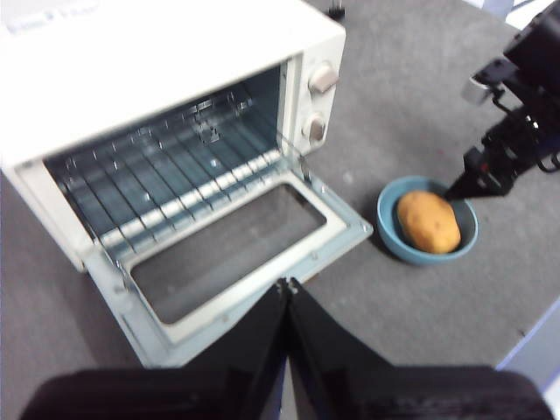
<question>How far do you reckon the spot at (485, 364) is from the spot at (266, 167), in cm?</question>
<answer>approx 34.9 cm</answer>
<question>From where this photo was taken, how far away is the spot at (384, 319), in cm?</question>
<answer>46.1 cm or so.</answer>
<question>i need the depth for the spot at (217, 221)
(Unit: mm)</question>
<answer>Looks like 530 mm.</answer>
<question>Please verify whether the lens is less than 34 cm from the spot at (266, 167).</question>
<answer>No.</answer>
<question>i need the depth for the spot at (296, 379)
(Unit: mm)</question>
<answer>Approximately 106 mm.</answer>
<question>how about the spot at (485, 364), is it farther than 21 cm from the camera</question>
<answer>Yes.</answer>
